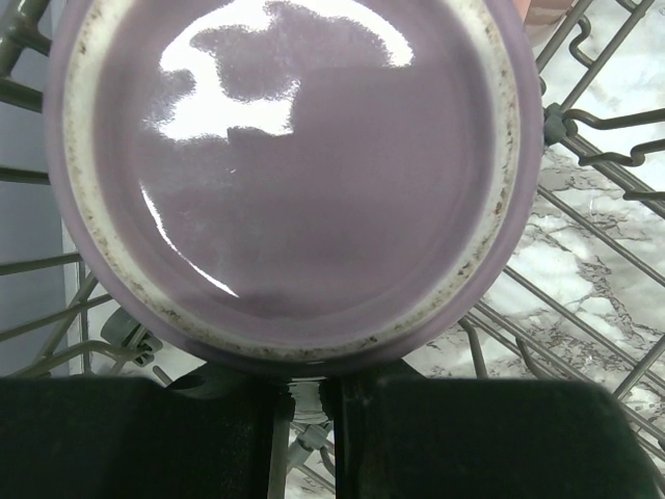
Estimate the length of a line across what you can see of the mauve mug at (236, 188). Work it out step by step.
Physical size ≈ 9.1 cm
Edges: (54, 188), (535, 188)
Size in pixels = 535 - 54 = 481 px
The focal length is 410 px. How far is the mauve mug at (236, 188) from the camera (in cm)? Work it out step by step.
Depth = focal length * physical size / size in pixels = 410 * 9.1 / 481 = 7.8 cm
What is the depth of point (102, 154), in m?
0.08
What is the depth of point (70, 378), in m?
0.03
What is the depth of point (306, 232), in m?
0.08
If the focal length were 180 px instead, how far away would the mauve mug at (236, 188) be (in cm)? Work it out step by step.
Depth = focal length * physical size / size in pixels = 180 * 9.1 / 481 = 3.4 cm
